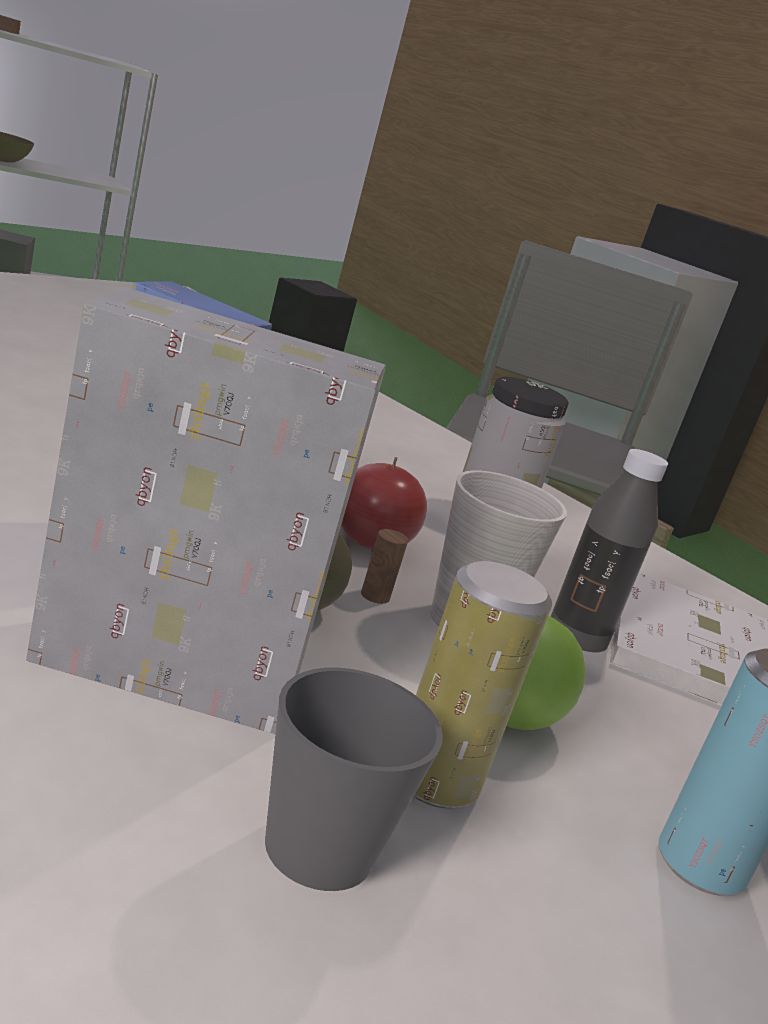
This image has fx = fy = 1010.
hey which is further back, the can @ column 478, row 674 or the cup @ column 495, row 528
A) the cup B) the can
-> A
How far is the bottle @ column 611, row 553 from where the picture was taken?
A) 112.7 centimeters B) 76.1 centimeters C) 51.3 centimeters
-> B
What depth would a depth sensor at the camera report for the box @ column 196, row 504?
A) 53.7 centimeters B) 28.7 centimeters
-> A
